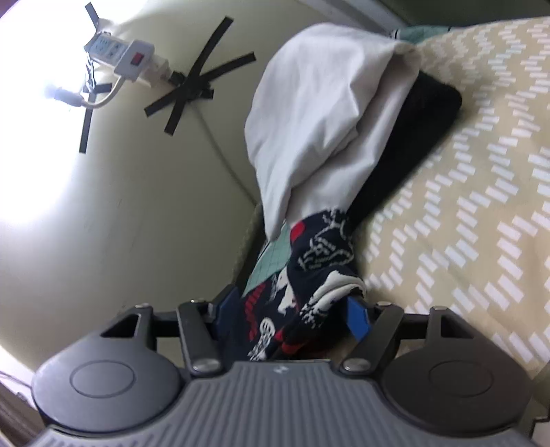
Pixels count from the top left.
The nearer to the camera, of the point at (120,231) and the point at (91,73), is the point at (91,73).
For the white folded cloth at (320,120) versus the power strip at (120,58), closer to the camera is the white folded cloth.
The distance separating the white folded cloth at (320,120) and the black garment at (416,138) is roughly 3.0 in.
Of the black garment at (416,138) and the point at (135,299), the one in front from the camera's view is the black garment at (416,138).
